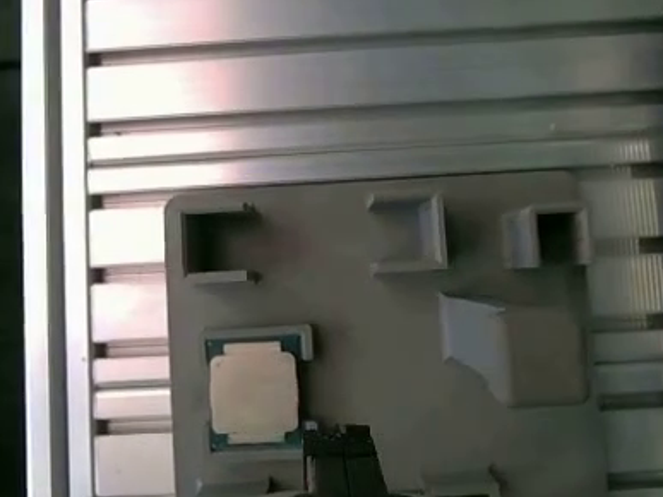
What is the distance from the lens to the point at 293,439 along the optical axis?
0.342m

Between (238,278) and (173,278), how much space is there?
0.056 meters

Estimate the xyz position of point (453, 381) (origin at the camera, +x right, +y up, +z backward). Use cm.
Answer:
(6.2, -6.7, -35.7)

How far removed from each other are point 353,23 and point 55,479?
292mm

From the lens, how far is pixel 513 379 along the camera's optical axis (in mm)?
218

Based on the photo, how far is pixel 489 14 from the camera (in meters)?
0.369

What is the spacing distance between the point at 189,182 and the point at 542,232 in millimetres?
187

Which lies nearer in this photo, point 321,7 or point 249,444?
point 249,444

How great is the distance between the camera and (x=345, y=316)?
0.357 m

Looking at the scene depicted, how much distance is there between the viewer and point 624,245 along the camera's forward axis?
366 millimetres

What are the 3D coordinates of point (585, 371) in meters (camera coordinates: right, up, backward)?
(0.079, -0.038, -0.219)

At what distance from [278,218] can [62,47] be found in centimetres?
15.6

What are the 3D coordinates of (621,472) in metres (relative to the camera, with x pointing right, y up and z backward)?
(0.148, -0.114, -0.363)

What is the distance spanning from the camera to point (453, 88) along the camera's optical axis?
367 mm

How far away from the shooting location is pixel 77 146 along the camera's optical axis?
0.365 meters

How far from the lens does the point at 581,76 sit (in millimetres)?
368

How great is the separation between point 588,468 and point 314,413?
14.1 cm

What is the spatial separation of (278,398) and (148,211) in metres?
0.121

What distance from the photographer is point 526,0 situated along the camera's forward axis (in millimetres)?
369

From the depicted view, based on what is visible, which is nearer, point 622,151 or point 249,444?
point 249,444
